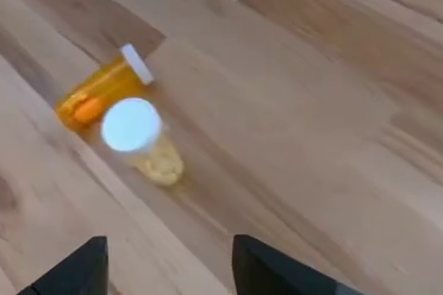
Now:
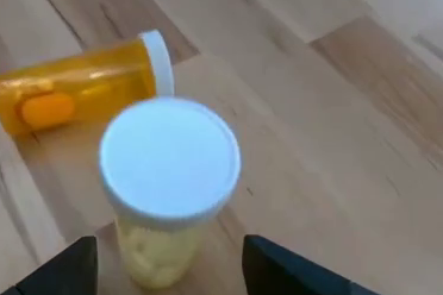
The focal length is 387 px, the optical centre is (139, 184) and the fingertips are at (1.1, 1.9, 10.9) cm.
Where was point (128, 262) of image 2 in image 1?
[150, 178]
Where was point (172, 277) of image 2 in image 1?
[176, 177]
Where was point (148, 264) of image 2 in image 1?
[160, 174]
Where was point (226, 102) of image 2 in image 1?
[189, 64]
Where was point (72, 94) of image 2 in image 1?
[98, 97]
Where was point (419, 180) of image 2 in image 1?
[319, 73]
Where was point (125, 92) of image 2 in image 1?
[126, 84]
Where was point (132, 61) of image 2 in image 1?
[123, 65]
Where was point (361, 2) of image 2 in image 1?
out of view
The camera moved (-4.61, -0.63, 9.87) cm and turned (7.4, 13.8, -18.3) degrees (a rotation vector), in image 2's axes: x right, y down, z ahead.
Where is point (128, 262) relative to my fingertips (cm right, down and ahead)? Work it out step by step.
Match in image 1: (150, 178)
Lens distortion: small
With the camera's turn undone = (150, 178) rotated by (-7.4, -13.8, 18.3) degrees = (50, 217)
Shift in x = 50 - 128 = -78 px
Pixels from centre = 50 - 139 = -89 px
Depth = (focal length * move right - pixels from centre * move ahead) / shift = (387 * (-4.61) - (-89) * 9.87) / (-78) = (-1784.07 - (-878.43)) / (-78) = -905.64 / (-78) = 11.6 cm
Right of the camera = (x - centre x) * depth / focal length = (128 - 139) * 11.6 / 387 = -0.3 cm
Down from the camera = (y - centre y) * depth / focal length = (262 - 184) * 11.6 / 387 = 2.3 cm
From the fingertips = (right, down, depth) - fingertips = (-0.3, 2.3, 11.6) - (1.1, 1.9, 10.9) = (-1.4, 0.4, 0.7) cm
Would closing now pinch that exact spot? yes
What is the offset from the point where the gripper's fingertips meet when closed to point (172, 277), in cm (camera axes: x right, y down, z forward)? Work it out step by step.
Match in image 1: (176, 177)
Lens distortion: small
With the camera's turn undone = (176, 177) rotated by (-7.4, -13.8, 18.3) degrees = (76, 224)
Shift in x = 76 - 172 = -96 px
Pixels from centre = 76 - 139 = -63 px
Depth = (focal length * move right - pixels from centre * move ahead) / shift = (387 * (-4.61) - (-63) * 9.87) / (-96) = (-1784.07 - (-621.81)) / (-96) = -1162.26 / (-96) = 12.1 cm
Right of the camera = (x - centre x) * depth / focal length = (172 - 139) * 12.1 / 387 = 1.0 cm
Down from the camera = (y - centre y) * depth / focal length = (277 - 184) * 12.1 / 387 = 2.9 cm
From the fingertips = (right, down, depth) - fingertips = (1.0, 2.9, 12.1) - (1.1, 1.9, 10.9) = (-0.1, 1.0, 1.2) cm
Would closing now pinch that exact spot? maybe
